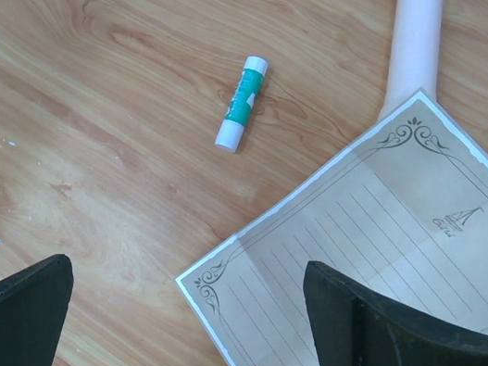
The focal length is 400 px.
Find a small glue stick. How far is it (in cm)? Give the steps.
Pixel: (256, 67)
Edge pixels: (224, 148), (259, 57)
Size in pixels = sqrt((259 - 224)^2 + (148 - 57)^2) = 97 px
Actual size: about 8.3 cm
Distance = focal length * actual size / size in pixels = 400 * 8.3 / 97 = 34.2 cm
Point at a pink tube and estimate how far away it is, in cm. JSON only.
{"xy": [403, 67], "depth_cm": 30.2}
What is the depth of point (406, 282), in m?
0.312
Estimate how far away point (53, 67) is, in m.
0.397
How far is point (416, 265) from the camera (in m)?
0.308
